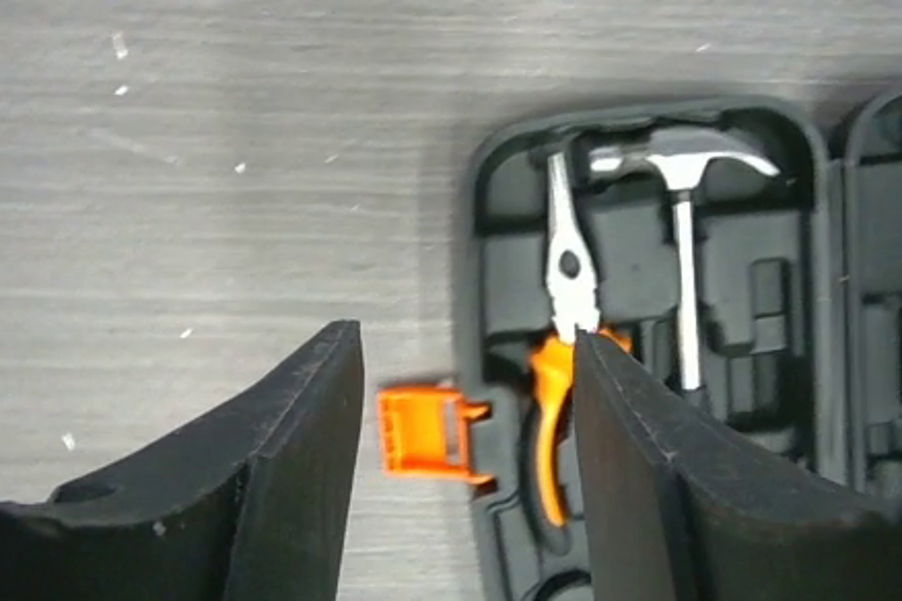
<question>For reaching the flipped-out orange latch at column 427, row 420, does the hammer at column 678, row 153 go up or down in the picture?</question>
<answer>down</answer>
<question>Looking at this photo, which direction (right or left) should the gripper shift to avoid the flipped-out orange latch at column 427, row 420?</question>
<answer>right</answer>
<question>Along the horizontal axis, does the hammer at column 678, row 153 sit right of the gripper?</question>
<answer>yep</answer>
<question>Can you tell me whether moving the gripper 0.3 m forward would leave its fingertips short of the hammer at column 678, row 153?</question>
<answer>nope</answer>
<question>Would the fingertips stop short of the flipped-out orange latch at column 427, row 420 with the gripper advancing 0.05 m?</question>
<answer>yep</answer>
